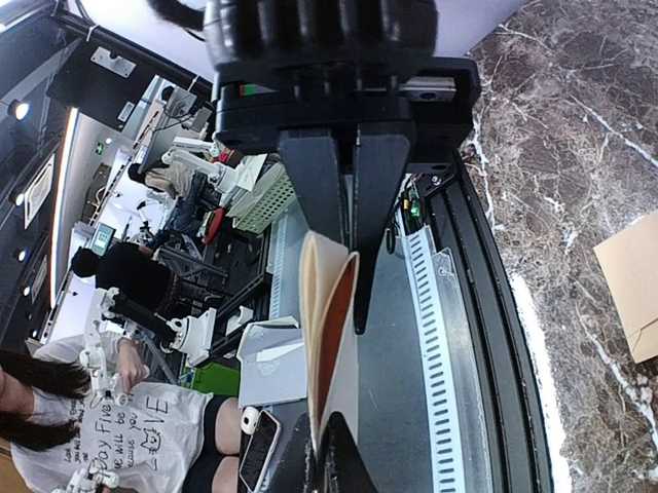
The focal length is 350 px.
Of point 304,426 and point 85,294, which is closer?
point 304,426

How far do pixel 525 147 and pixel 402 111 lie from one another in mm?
360

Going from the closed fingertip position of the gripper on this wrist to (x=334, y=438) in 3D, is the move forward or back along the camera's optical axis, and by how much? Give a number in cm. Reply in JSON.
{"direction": "back", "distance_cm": 1.7}

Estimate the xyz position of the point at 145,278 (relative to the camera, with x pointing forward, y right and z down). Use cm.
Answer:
(231.6, -124.9, 22.7)

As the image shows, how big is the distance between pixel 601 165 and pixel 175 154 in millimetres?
1271

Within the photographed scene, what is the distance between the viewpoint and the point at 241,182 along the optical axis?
91.4cm

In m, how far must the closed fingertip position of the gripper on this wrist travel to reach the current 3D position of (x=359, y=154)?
0.09

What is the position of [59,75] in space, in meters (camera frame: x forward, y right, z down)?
(0.601, -0.610, -0.403)

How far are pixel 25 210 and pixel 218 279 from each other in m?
2.91

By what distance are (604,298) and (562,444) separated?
0.13 metres

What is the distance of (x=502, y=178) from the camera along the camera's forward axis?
394 mm

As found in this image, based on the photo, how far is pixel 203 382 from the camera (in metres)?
2.12

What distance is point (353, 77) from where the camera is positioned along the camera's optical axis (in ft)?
0.36

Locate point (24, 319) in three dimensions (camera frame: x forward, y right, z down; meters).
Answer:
(3.682, -4.159, 1.024)

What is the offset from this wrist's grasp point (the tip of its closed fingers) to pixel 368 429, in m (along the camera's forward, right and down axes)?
(0.311, 0.062, 0.180)

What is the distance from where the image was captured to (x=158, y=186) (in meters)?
3.21

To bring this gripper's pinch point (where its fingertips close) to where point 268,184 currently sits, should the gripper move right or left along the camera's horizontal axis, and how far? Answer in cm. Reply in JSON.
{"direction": "left", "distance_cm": 12.1}

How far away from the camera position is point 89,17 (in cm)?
49.6

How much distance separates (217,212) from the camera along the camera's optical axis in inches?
112.99

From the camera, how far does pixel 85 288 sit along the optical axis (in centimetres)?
273.3

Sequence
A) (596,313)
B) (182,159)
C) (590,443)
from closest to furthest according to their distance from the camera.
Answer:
(590,443)
(596,313)
(182,159)

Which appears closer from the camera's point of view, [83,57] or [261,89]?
[261,89]

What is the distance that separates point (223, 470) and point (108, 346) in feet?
1.45

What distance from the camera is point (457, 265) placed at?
403mm

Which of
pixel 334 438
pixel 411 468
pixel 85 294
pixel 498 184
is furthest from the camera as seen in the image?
pixel 85 294

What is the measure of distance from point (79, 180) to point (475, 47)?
5118mm

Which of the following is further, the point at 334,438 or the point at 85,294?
the point at 85,294
